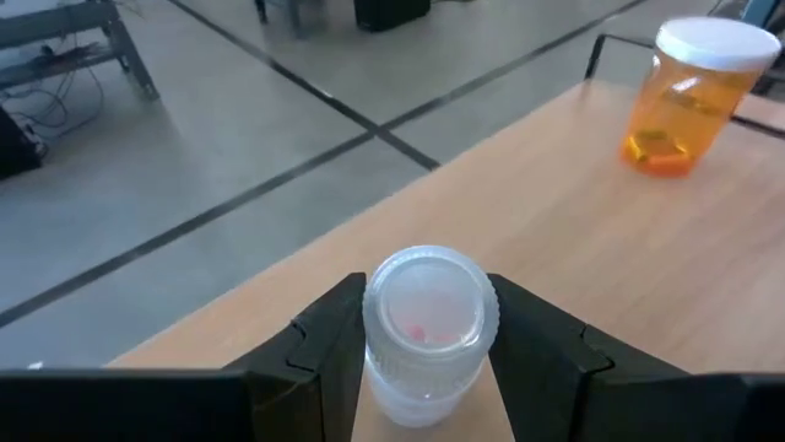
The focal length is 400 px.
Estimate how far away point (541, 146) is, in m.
0.234
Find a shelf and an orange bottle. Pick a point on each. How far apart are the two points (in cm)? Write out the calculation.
Shelf: pixel (577, 233), depth ~ 18.4 cm
Orange bottle: pixel (689, 95), depth ~ 18.7 cm
Offset across the image ~ 8.6 cm
Depth offset = 18.7 - 18.4 = 0.3 cm
Straight-line distance = sqrt(offset across the image**2 + depth offset**2) = sqrt(8.6**2 + 0.3**2) = 8.6 cm
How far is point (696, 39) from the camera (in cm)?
17.7
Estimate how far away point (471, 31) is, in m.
2.989
